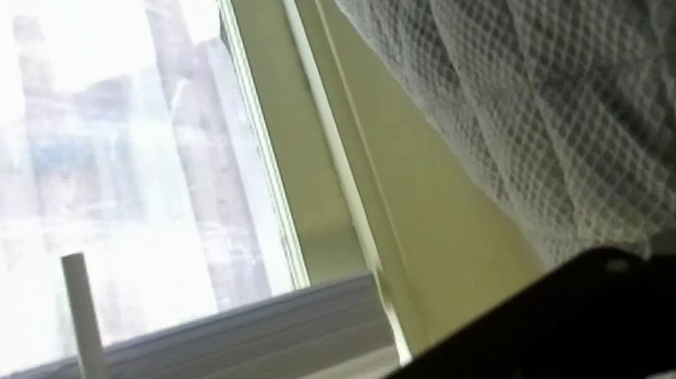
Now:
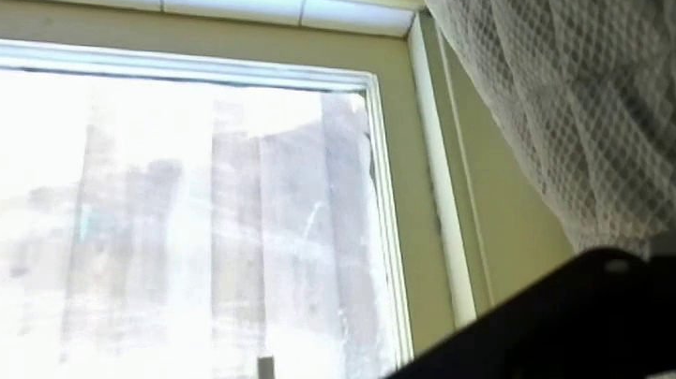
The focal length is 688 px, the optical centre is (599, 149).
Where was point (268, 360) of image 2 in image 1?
[75, 256]
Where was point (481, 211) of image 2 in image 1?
[344, 60]
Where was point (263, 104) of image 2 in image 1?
out of view
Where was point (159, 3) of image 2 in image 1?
out of view
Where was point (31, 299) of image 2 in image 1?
out of view
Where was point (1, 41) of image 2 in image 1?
out of view
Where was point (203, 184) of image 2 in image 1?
[14, 77]
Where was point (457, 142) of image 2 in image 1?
out of view
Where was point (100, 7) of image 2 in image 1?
out of view
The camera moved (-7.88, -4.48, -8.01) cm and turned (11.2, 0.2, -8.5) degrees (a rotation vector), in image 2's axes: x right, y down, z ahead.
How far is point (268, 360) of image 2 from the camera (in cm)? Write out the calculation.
Same point in image 1: (75, 256)
Lens distortion: small
Without the rotation = (75, 256) rotated by (-11.2, -0.2, 8.5) degrees = (30, 315)
Shift in x = 30 − 268 = -238 px
Pixels from centre = 30 − 599 = -569 px
Depth = (focal length × move right − pixels from centre × move ahead) / shift = (688 × (-7.88) − (-569) × (-8.01)) / (-238) = (-5421.44 − 4557.69) / (-238) = -9979.13 / (-238) = 41.9 cm
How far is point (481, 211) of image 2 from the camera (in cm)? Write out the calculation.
Same point in image 1: (344, 60)
Lens distortion: small
Without the rotation = (344, 60) rotated by (-11.2, -0.2, 8.5) degrees = (350, 158)
Shift in x = 350 − 481 = -131 px
Pixels from centre = 350 − 599 = -249 px
Depth = (focal length × move right − pixels from centre × move ahead) / shift = (688 × (-7.88) − (-249) × (-8.01)) / (-131) = (-5421.44 − 1994.49) / (-131) = -7415.93 / (-131) = 56.6 cm
